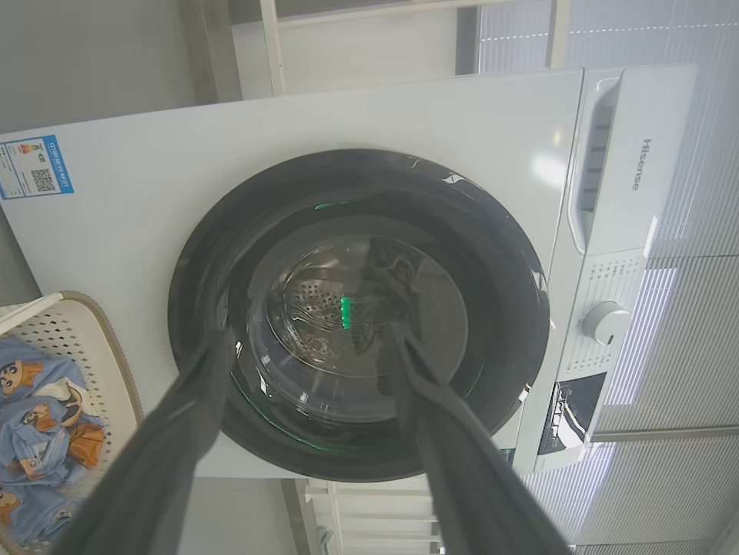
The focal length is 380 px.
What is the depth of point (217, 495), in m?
1.10
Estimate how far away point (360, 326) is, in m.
0.54
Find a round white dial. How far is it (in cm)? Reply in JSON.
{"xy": [606, 323], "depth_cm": 44.8}
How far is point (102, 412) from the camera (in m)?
0.53
